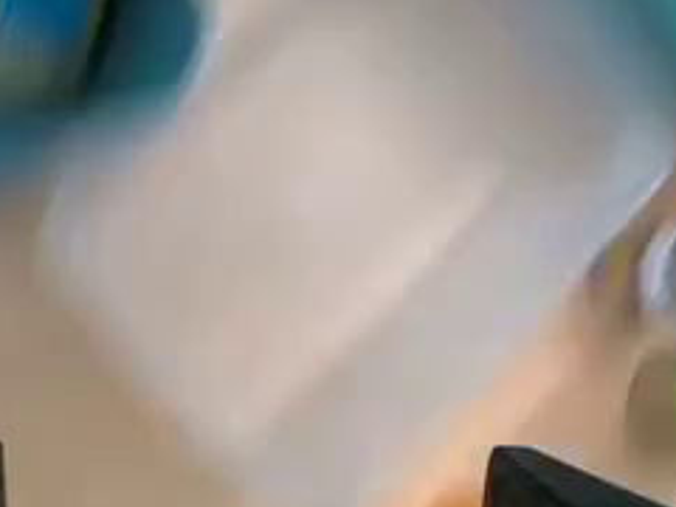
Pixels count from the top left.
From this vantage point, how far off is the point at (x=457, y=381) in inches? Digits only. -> 11.6
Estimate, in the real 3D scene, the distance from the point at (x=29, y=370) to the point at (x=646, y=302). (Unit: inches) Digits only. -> 9.7
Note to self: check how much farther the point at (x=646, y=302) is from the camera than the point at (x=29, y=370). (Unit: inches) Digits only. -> 4.5
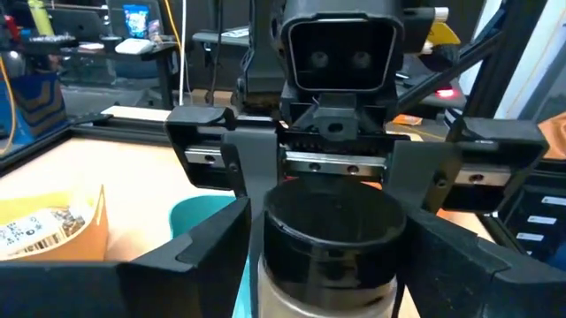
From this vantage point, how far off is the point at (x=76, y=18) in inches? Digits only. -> 75.4
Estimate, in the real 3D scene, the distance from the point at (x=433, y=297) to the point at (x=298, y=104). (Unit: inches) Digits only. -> 4.3
